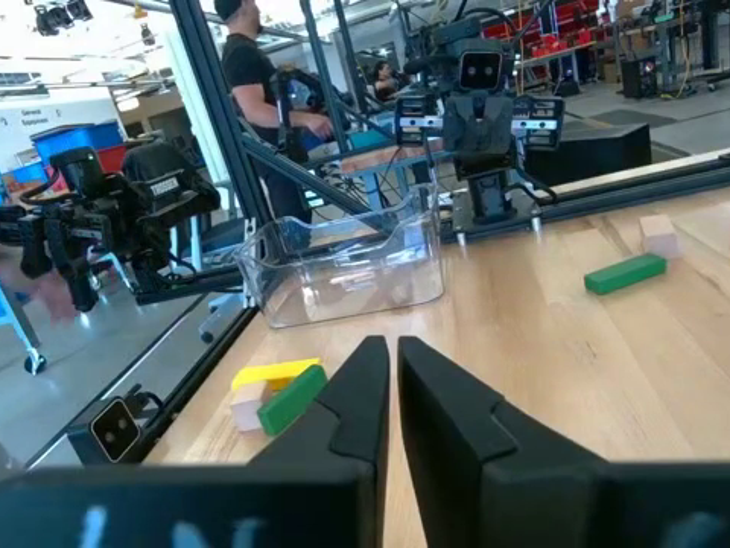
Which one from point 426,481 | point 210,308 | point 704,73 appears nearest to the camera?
point 426,481

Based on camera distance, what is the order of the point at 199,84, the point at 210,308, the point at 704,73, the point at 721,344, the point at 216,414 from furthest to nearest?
the point at 704,73, the point at 210,308, the point at 199,84, the point at 216,414, the point at 721,344

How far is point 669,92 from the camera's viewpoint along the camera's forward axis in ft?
16.686

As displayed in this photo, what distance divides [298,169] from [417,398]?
683mm

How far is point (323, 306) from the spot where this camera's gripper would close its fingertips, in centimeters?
49.9

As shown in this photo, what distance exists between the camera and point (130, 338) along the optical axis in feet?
10.018

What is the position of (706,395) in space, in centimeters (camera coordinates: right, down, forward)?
(22.2, 7.9, 32.2)

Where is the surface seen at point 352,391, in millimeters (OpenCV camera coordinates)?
(-2, 18, 75)

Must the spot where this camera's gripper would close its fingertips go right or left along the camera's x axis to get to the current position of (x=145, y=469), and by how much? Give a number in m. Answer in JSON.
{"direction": "left", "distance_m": 0.023}

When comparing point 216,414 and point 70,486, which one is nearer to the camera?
point 70,486

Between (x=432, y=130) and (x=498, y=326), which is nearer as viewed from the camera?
(x=498, y=326)

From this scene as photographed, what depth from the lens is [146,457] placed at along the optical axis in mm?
430

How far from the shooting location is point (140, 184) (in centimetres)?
85.2

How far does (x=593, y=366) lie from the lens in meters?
0.383

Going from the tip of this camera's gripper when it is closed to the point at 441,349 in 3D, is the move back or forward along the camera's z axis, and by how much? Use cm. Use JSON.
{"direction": "forward", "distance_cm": 35.7}

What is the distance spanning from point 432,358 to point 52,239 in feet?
2.452

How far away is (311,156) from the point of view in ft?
6.978

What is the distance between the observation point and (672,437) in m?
0.293

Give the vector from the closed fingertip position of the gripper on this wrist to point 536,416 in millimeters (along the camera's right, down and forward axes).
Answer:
(112, 82, 236)

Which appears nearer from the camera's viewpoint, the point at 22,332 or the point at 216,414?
the point at 216,414

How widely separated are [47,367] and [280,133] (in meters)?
2.207

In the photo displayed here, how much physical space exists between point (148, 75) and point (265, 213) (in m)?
4.923

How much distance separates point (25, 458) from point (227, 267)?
1.866m

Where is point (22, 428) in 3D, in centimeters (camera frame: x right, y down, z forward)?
(-166.1, 74.8, 230.7)

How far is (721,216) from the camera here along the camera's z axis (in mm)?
568

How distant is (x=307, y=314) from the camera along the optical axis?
2.002 feet

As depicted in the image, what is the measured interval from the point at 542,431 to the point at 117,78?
566.9 cm
